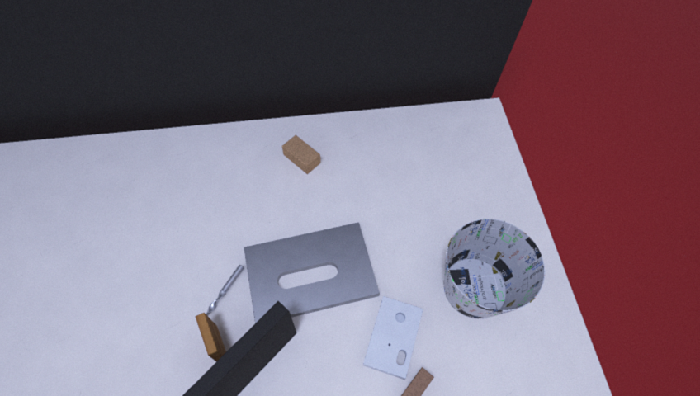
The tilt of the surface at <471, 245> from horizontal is 80 degrees.
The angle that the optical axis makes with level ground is 61 degrees.
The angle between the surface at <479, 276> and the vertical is 90 degrees.
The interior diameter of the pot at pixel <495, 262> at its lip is 14 cm.
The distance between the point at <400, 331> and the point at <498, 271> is 20 cm.
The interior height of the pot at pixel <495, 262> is 12 cm.
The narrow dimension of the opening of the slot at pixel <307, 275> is 3 cm.
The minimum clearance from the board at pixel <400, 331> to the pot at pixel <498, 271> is 5 cm.
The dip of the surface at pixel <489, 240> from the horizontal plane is 80 degrees.
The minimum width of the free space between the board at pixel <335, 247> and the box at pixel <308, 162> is 13 cm.
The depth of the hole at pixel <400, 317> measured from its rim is 1 cm.
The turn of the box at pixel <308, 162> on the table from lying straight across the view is 43 degrees.
